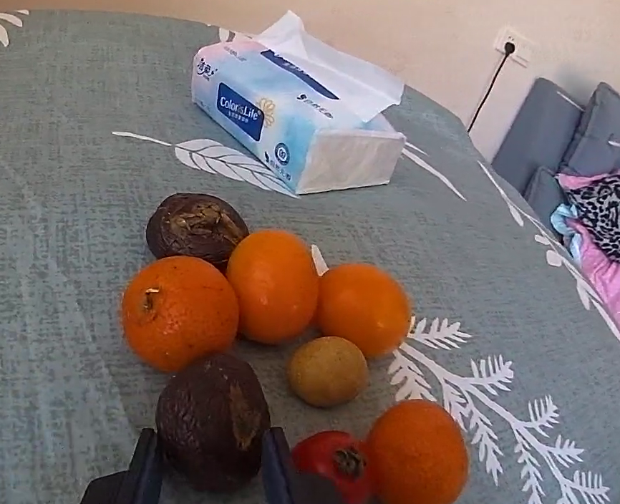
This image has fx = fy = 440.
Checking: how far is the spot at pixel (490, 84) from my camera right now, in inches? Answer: ~51.7 in.
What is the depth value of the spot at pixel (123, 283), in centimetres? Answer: ~15.9 cm.
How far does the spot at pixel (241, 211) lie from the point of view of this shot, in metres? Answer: ~0.218 m.
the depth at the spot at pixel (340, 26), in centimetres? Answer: ~104.2 cm.
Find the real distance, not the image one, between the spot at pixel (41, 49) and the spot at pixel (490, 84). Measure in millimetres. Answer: ~1377 mm.
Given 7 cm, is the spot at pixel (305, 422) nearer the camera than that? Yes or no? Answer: No.
